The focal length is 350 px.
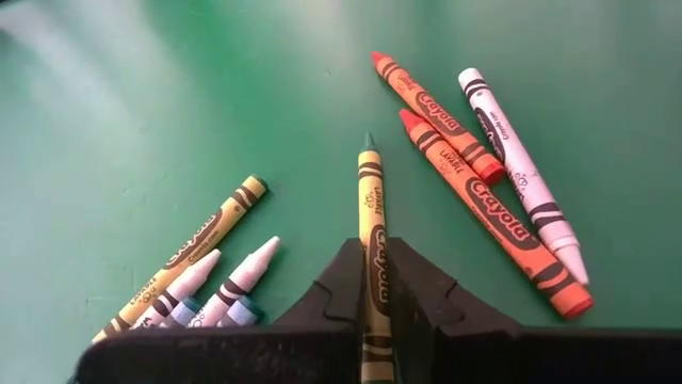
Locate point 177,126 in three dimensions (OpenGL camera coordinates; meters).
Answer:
(-0.087, 0.036, -0.179)

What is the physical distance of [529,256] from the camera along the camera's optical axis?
0.093 meters

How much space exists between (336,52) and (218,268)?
122 millimetres

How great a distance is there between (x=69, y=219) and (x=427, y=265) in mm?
167

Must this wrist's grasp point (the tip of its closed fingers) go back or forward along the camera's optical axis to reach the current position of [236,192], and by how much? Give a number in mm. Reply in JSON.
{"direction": "forward", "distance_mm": 25}

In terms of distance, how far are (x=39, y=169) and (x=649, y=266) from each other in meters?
0.271

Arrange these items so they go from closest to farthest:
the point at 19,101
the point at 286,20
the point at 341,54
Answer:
the point at 341,54, the point at 286,20, the point at 19,101

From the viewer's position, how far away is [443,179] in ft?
0.399

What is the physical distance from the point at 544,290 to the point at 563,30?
0.394ft

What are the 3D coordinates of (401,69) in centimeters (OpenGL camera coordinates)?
(2.5, 5.5, -15.1)

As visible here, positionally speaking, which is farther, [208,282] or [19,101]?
[19,101]

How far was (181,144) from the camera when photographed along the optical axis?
17.0 centimetres

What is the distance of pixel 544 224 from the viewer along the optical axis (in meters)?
0.098

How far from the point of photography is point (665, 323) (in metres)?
0.084

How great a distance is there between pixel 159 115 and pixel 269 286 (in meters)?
0.129

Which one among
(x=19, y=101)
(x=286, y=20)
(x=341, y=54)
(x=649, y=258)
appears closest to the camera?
(x=649, y=258)

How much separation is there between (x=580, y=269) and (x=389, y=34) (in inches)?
5.49

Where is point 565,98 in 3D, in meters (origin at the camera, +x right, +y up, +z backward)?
(0.083, 0.036, -0.128)

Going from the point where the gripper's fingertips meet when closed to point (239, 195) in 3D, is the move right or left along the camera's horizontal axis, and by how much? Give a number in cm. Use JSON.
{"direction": "left", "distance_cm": 5.0}

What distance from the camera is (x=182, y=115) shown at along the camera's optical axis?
183 millimetres

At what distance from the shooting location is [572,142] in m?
0.117

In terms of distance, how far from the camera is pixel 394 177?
0.128 m

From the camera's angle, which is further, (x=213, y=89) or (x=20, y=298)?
(x=213, y=89)

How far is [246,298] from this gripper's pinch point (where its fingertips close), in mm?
44

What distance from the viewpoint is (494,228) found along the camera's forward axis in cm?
10.0

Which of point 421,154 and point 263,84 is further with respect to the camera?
point 263,84

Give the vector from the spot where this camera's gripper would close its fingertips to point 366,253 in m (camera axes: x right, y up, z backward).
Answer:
(-0.004, 0.003, 0.015)
